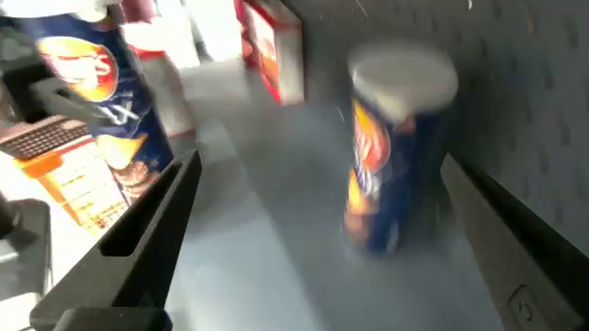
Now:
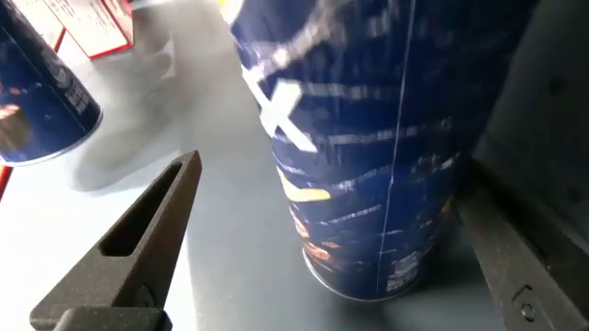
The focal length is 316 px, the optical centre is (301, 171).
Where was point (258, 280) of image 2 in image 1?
[324, 244]
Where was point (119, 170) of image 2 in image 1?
[220, 201]
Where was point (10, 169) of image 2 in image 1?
hidden
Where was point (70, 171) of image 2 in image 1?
hidden
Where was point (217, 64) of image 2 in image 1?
[256, 132]
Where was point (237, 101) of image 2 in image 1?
[279, 155]
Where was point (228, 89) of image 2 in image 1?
[270, 148]
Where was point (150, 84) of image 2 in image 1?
[216, 147]
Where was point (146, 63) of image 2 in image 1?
[205, 133]
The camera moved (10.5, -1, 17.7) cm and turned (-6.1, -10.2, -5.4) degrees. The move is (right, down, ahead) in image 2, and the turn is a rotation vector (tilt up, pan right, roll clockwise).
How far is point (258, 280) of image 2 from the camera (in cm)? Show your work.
Same point in image 1: (324, 244)
Lens distortion: small
Without the rotation = (324, 244) rotated by (6.1, 10.2, 5.4) degrees = (375, 215)
Parallax in x = 375 - 258 = 117 px
Pixels from centre = 375 - 301 = 74 px
Depth = (focal length * move right - pixels from centre * move ahead) / parallax = (316 * 10.5 - 74 * 17.7) / 117 = (3318 - 1309.8) / 117 = 2008.2 / 117 = 17.2 cm
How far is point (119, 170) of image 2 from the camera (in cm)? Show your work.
Same point in image 1: (220, 201)
Lens distortion: small
Without the rotation = (220, 201) rotated by (6.1, 10.2, 5.4) degrees = (277, 162)
Parallax in x = 277 - 119 = 158 px
Pixels from centre = 277 - 301 = -24 px
Depth = (focal length * move right - pixels from centre * move ahead) / parallax = (316 * 10.5 - (-24) * 17.7) / 158 = (3318 - (-424.8)) / 158 = 3742.8 / 158 = 23.7 cm
